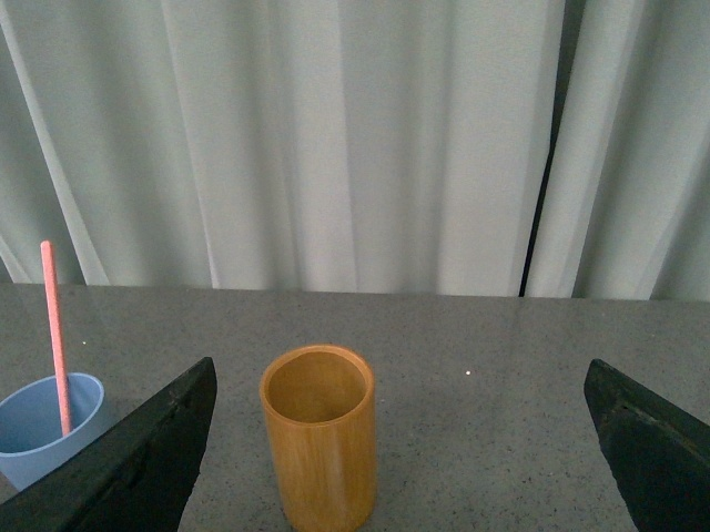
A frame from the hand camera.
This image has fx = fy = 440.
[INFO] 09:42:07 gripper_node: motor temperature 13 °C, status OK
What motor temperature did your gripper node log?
13 °C

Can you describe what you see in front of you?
I see a grey surface with a light blue cup holding a pink stick on the left and an orange-brown cylindrical container near the middle. Pale curtains hang behind it, and my two dark gripper fingers show at the lower edges of the view.

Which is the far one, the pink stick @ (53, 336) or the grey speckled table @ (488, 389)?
the grey speckled table

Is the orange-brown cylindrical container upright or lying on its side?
Upright

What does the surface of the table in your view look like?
It is grey with fine speckles all over it.

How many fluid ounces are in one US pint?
One US pint is 16 US fluid ounces.

